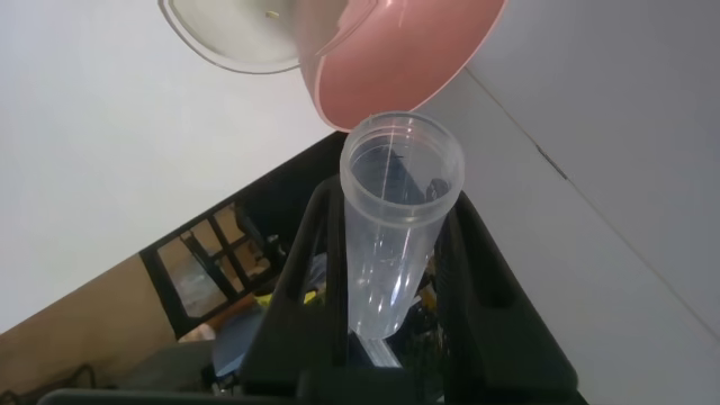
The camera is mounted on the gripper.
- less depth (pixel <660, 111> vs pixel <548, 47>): Pixel <660, 111>.
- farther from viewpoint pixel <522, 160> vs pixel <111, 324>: Pixel <111, 324>.
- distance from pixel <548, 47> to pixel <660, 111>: 102 mm.
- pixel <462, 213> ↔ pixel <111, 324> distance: 1518 mm.
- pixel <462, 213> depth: 103 mm.
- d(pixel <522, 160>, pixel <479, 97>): 92 mm.
